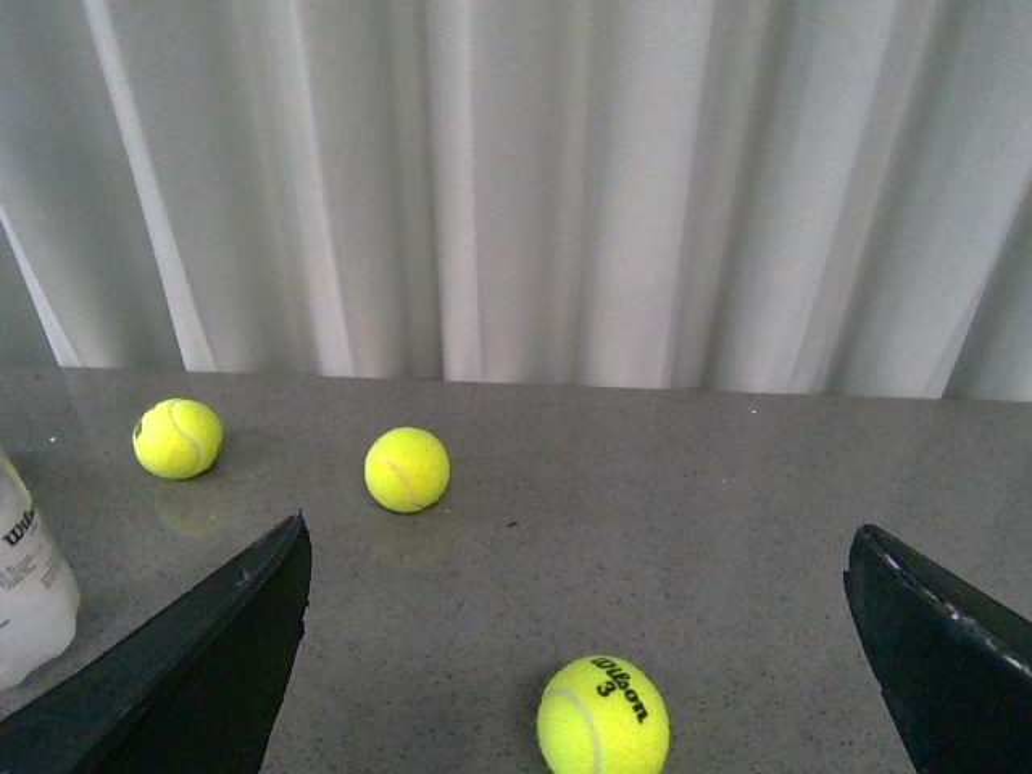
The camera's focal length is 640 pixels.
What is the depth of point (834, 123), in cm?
57.0
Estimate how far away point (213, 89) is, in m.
0.581
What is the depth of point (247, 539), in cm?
49.2
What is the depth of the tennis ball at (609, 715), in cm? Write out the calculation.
Real size: about 6.6 cm
Edge pixels: (537, 715), (666, 715)
Apparent size = 666 - 537 = 129 px
Distance = focal length * real size / apparent size = 640 * 6.6 / 129 = 32.7 cm
